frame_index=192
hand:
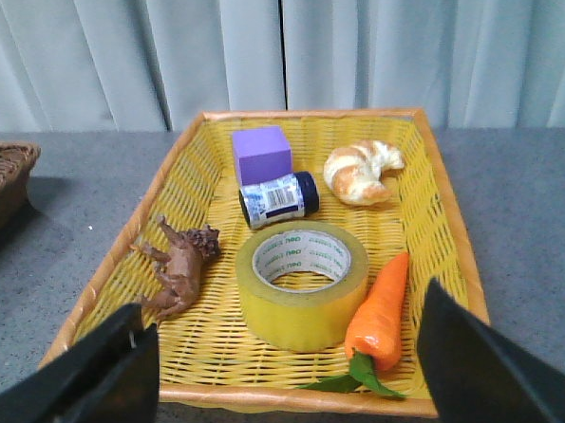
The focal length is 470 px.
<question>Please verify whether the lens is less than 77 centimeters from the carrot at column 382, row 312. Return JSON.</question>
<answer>{"answer": true}</answer>
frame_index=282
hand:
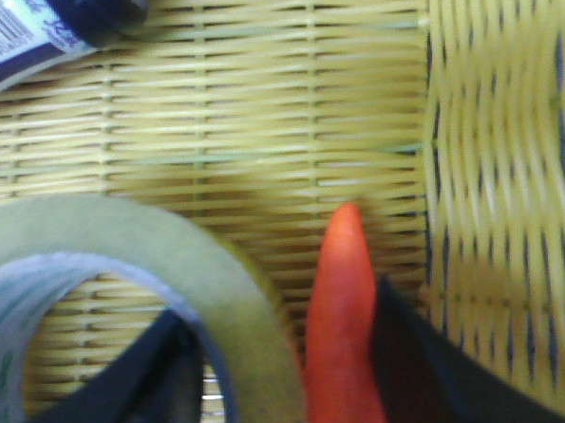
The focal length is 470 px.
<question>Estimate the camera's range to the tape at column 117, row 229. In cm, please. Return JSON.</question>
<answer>{"answer_cm": 10.8}</answer>
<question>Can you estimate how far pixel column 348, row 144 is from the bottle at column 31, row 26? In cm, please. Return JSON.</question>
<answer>{"answer_cm": 9.8}</answer>
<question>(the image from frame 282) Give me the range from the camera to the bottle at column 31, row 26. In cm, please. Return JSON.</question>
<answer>{"answer_cm": 12.5}</answer>
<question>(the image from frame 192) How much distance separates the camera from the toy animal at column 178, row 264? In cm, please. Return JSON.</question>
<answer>{"answer_cm": 41.7}</answer>
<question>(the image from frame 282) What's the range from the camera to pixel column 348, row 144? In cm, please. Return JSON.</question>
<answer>{"answer_cm": 15.4}</answer>
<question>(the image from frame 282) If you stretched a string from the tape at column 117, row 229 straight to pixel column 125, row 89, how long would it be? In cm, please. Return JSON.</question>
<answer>{"answer_cm": 7.3}</answer>
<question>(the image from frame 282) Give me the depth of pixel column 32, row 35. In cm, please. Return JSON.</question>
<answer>{"answer_cm": 12.7}</answer>
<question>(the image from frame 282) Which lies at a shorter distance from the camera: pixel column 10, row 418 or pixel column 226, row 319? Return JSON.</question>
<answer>{"answer": "pixel column 226, row 319"}</answer>
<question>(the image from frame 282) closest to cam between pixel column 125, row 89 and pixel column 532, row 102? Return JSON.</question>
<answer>{"answer": "pixel column 532, row 102"}</answer>
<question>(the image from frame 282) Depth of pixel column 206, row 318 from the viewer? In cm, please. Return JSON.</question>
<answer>{"answer_cm": 10.3}</answer>
